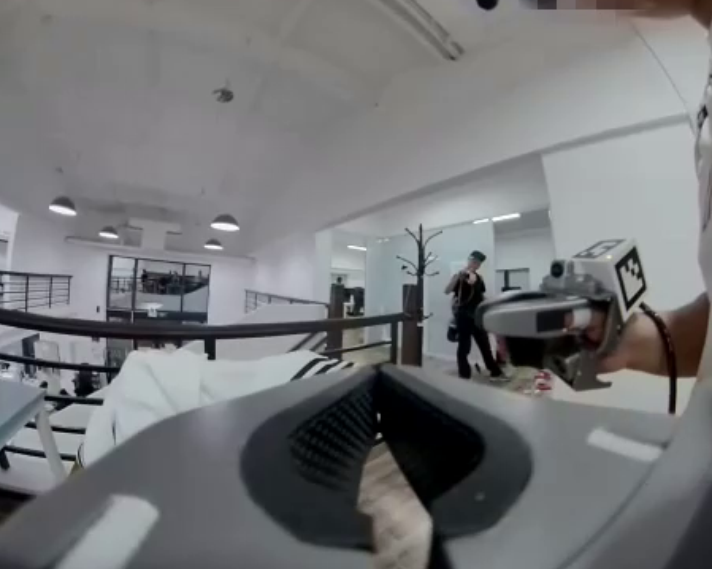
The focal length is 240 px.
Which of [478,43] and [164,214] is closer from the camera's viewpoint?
[478,43]

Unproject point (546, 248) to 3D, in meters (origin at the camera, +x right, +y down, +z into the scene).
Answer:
(5.137, -0.866, 5.304)

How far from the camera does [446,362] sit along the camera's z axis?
3.91 metres

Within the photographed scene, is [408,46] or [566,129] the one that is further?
[408,46]

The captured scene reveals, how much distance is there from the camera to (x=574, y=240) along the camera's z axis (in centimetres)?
113.8

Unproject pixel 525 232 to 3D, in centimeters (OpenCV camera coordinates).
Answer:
(478.7, -138.1, 570.2)

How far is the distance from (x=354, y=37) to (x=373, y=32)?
0.20m

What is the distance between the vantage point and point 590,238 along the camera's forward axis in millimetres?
1058

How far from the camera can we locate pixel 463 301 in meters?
3.11

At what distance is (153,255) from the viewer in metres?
5.42

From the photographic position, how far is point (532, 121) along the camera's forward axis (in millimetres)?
1206

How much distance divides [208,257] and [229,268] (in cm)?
72.8

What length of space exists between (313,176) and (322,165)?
0.33 m

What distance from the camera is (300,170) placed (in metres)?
4.24

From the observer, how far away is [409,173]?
2172 millimetres

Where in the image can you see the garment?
(175, 390)

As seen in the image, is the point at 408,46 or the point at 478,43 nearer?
the point at 478,43

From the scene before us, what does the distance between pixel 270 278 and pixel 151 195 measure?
3781mm
